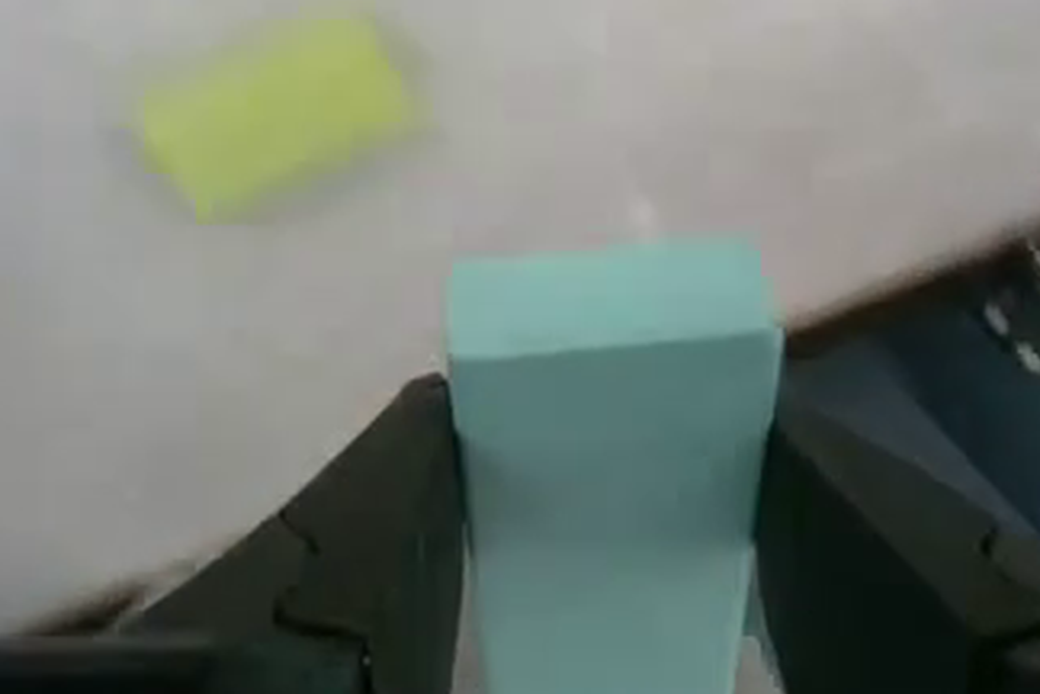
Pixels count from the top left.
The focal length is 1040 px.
Prompt: To pass between the light teal block at (608,355) and the yellow-green block at (280,110) without going around either, which side of the yellow-green block at (280,110) should the fingers skim past, left or right? Format: JSON
Response: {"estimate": "right"}

Prompt: Sliding the light teal block at (608,355) straight sideways in the image until it meets the yellow-green block at (280,110), which direction would it travel: left or right? Format: JSON
Response: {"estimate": "left"}

Prompt: Moving straight from the camera at a steady speed, which of the yellow-green block at (280,110) or the light teal block at (608,355) would be reached later? Format: JSON
Response: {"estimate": "the yellow-green block"}

Prompt: Would the light teal block at (608,355) need a longer hook than the yellow-green block at (280,110) to pull it in to the camera? Format: JSON
Response: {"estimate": "no"}

